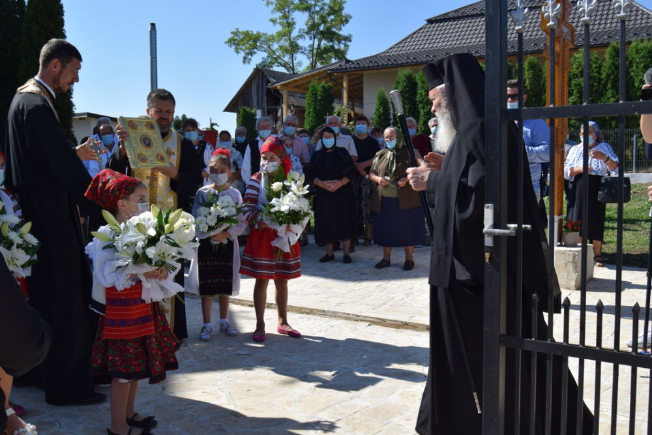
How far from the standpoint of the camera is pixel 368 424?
4.16m

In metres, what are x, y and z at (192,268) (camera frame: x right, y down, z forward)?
(-1.45, 0.55, 6.57)

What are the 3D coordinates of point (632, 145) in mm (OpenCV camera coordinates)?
(9443, -2212, 18672)

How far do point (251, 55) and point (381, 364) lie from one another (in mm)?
54258

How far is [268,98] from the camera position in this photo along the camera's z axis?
43406mm

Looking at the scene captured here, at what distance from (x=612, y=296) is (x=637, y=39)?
1600cm

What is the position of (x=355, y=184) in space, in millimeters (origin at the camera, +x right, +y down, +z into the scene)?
(548, -616, 11430)

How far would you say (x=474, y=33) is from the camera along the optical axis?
1112 inches

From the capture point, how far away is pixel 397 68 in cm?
2573

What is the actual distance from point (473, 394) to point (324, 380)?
5.75 feet

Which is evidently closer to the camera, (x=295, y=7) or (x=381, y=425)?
(x=381, y=425)

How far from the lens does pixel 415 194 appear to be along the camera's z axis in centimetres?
949

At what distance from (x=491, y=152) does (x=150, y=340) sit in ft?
8.10

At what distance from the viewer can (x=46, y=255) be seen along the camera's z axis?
4555mm

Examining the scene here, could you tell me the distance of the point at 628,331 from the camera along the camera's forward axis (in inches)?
241

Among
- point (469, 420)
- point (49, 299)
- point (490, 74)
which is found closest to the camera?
point (490, 74)

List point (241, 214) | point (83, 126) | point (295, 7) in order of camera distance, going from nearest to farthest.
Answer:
point (241, 214) < point (83, 126) < point (295, 7)

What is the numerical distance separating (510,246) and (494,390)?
79 cm

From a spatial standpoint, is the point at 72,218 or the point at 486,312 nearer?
the point at 486,312

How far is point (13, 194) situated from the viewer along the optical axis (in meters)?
4.84

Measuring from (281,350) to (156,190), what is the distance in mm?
1962

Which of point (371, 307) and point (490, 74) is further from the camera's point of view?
point (371, 307)

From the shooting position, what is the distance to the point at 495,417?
3037 mm
